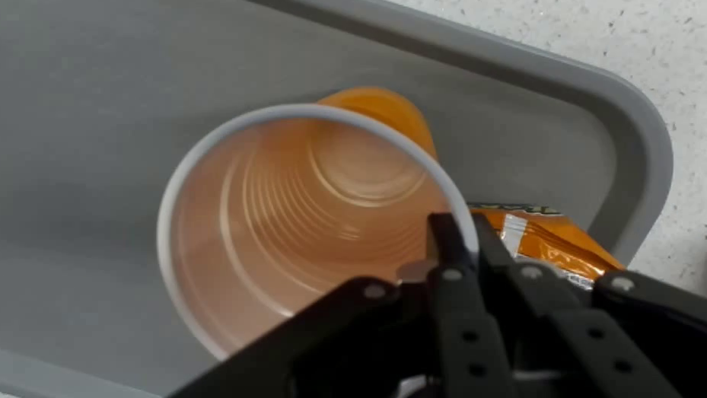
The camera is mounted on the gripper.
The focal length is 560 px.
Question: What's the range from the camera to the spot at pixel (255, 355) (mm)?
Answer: 99mm from the camera.

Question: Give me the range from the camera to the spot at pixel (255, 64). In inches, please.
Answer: Estimated at 10.5in.

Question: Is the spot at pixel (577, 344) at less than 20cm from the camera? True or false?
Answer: True.

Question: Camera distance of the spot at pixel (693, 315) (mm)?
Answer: About 108mm.

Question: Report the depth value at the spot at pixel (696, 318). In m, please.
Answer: The spot at pixel (696, 318) sits about 0.107m away.

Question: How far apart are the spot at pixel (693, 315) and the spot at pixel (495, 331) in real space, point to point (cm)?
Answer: 4.3cm

